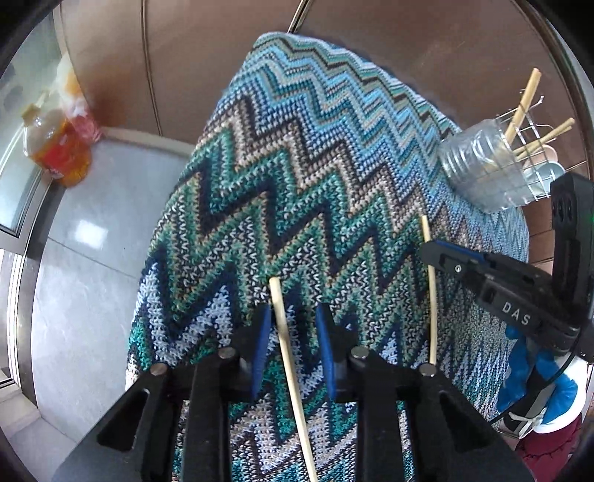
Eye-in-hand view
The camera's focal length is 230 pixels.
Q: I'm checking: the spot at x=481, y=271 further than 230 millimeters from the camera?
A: No
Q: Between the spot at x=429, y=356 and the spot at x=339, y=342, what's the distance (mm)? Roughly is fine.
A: 135 millimeters
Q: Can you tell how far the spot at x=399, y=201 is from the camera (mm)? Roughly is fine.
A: 175 millimeters
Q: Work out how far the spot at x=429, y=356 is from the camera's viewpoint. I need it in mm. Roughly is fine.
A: 160 millimeters
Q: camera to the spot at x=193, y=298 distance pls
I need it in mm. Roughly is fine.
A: 114 millimeters
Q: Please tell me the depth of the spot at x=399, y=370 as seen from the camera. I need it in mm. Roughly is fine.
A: 69 millimeters
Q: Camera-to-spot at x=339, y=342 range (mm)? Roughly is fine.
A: 88 millimeters
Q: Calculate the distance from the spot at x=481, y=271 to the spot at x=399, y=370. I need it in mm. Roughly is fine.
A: 95 millimeters
